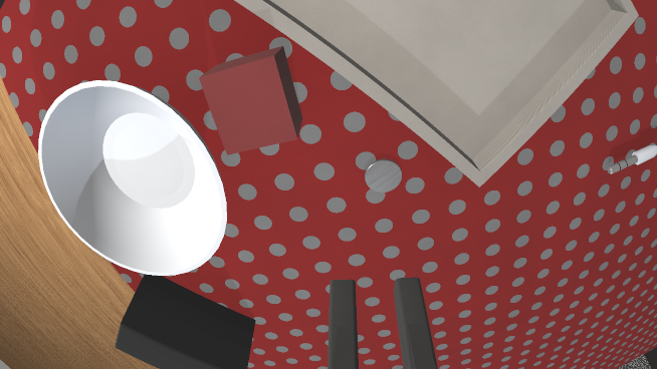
- Along the approach vector, what's the offset from the TCP to the block at (253, 100)? Roughly is fine.
- The along-axis distance from the fingertips to the block at (253, 100) works out to 7 centimetres.
- Along the approach vector, what's the offset from the TCP to the plug? Roughly is fine.
- The along-axis distance from the fingertips to the plug works out to 9 centimetres.
- Along the approach vector, what's the offset from the TCP to the tray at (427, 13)? Roughly is fine.
- The along-axis distance from the fingertips to the tray works out to 10 centimetres.
